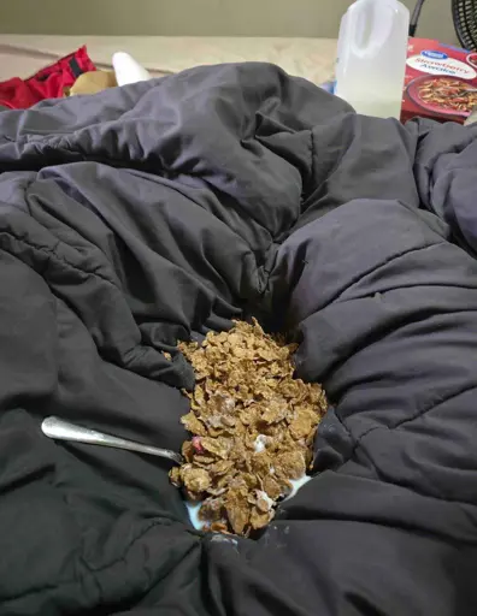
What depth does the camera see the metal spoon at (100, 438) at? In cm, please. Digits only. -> 79.0
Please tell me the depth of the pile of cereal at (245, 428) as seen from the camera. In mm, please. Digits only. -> 858
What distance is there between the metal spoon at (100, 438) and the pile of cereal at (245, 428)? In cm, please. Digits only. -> 13.9
